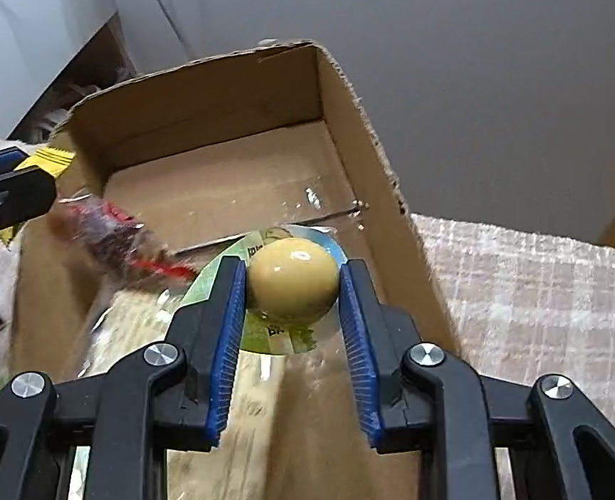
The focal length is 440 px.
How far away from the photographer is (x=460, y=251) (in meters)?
0.222

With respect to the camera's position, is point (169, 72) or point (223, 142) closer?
point (169, 72)

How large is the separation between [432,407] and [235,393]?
92 mm

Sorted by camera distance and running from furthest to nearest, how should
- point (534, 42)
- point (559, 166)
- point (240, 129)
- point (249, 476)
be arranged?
point (559, 166) > point (534, 42) > point (240, 129) > point (249, 476)

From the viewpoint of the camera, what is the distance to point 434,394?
0.077 metres

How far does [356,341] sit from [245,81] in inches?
7.51

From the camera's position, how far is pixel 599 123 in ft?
1.746

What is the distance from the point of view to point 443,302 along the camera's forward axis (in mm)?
147

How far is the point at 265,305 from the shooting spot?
0.124m

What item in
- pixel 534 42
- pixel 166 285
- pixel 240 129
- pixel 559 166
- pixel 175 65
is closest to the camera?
pixel 166 285

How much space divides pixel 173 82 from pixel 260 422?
0.616ft

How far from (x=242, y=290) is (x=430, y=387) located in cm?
5.8

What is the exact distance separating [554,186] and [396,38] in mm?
388

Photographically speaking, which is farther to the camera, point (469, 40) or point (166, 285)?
point (469, 40)

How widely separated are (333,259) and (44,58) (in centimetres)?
62.3

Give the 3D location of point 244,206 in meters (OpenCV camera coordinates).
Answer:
(-0.035, -0.024, 0.245)

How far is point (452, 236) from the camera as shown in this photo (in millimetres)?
227

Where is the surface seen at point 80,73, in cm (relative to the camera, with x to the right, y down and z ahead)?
(-42.3, -31.1, 68.7)

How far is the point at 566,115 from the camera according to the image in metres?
0.543

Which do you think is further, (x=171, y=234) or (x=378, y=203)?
(x=171, y=234)

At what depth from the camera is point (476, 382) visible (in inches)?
3.03

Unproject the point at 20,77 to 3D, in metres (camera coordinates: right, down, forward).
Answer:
(-0.413, -0.228, 0.494)

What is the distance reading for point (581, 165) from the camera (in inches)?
24.17
